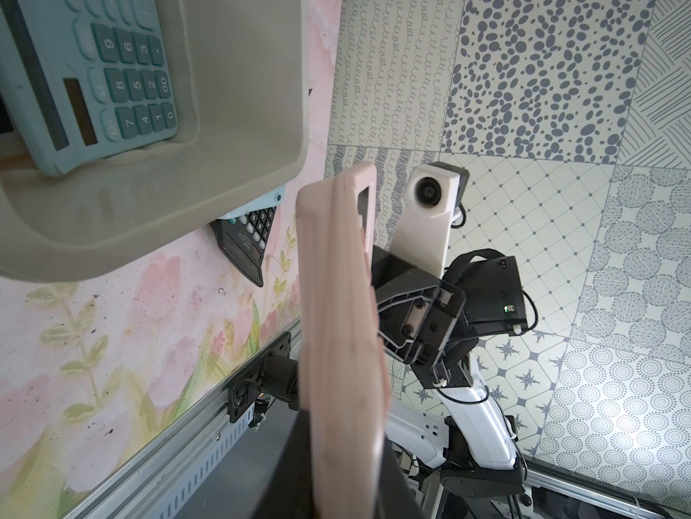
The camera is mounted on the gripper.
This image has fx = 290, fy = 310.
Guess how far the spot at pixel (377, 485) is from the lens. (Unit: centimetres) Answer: Approximately 6.3 centimetres.
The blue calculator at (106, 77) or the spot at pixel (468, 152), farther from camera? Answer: The spot at pixel (468, 152).
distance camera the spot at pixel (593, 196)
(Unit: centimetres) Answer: Approximately 62.4 centimetres.
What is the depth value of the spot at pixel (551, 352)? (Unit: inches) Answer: Approximately 27.4 inches.
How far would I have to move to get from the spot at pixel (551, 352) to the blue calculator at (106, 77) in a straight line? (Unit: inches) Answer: Approximately 34.3 inches.
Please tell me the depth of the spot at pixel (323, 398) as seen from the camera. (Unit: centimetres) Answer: Approximately 6.3 centimetres.
